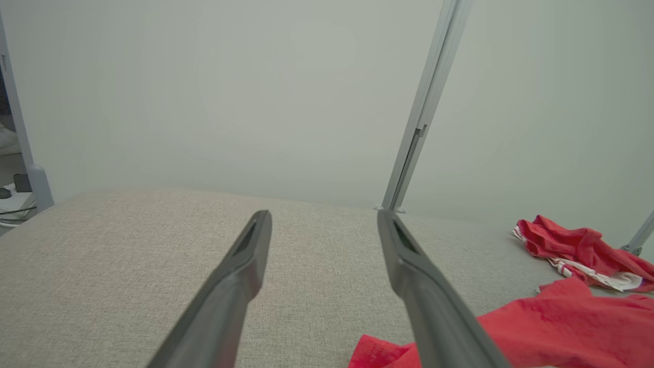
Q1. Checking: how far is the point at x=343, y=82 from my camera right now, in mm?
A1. ~624 millimetres

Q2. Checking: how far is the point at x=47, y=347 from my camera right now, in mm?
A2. ~181 millimetres

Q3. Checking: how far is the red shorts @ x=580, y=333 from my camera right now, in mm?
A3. ~206 millimetres

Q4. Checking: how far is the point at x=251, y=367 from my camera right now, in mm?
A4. ~195 millimetres

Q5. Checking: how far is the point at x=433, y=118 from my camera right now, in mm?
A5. ~699 millimetres

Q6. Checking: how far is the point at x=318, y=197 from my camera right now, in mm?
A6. ~744 millimetres

